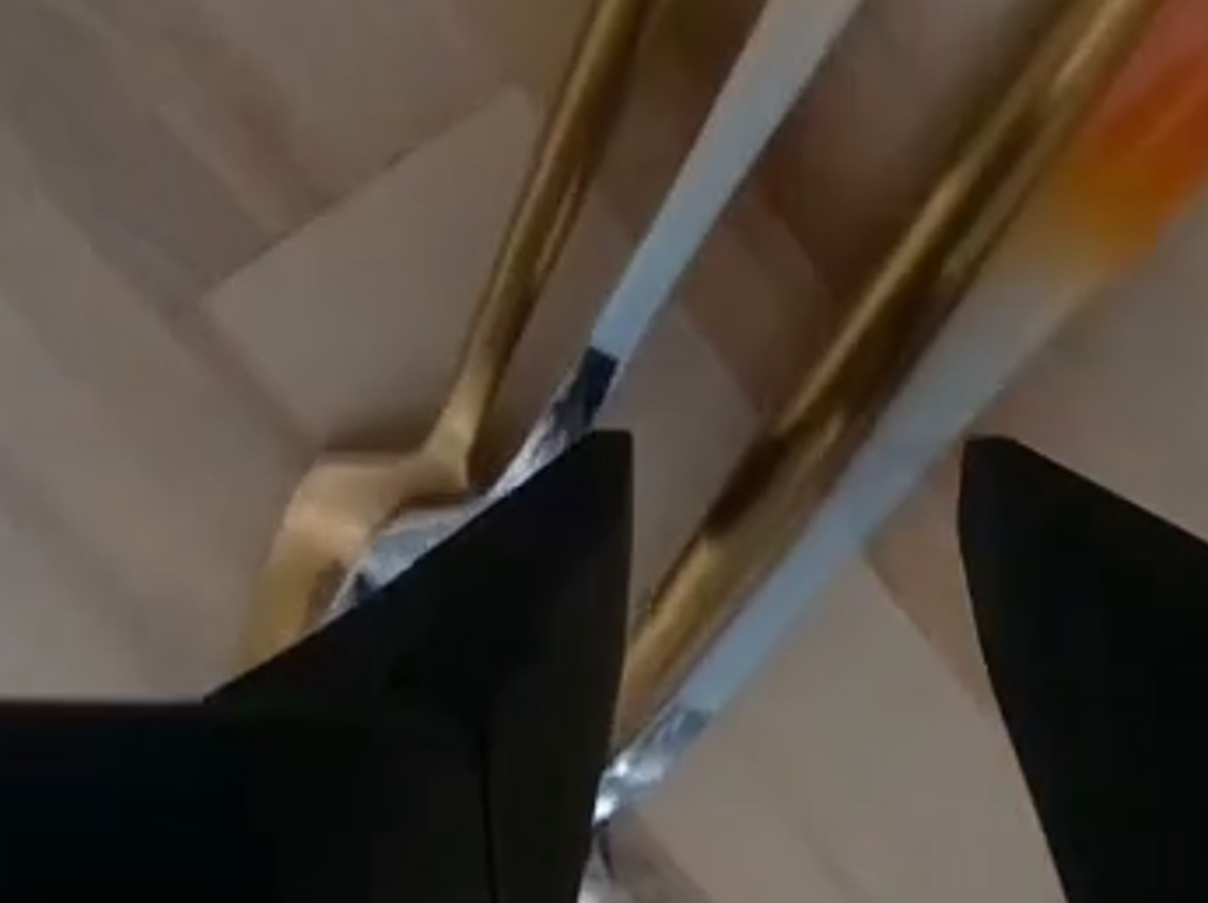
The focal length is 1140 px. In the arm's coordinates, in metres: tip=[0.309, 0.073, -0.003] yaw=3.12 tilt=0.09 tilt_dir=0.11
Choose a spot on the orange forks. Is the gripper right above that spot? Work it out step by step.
Orange forks: pixel (1125, 148)
Spot straight below the gripper: (819, 456)
Gap right in the picture ~ 0.027 m
Gap up in the picture ~ 0.033 m
Picture right, in the arm's axes = (cos(yaw), sin(yaw)) = (cos(3.12), sin(3.12)) = (-1.000, 0.022)
Picture up, in the arm's axes = (-sin(yaw), cos(yaw)) = (-0.022, -1.000)
Move = gap right * picture right + gap up * picture up = 0.027 * (-1.000, 0.022) + 0.033 * (-0.022, -1.000) = (-0.028, -0.032) m
Target = tip + move = (0.309, 0.073) + (-0.028, -0.032) = (0.281, 0.041) m
Length of the move = sqrt((-0.028)**2 + (-0.032)**2) = 0.043 m
Lined up (within 0.02 m)? 0.043 >= 0.02, so no
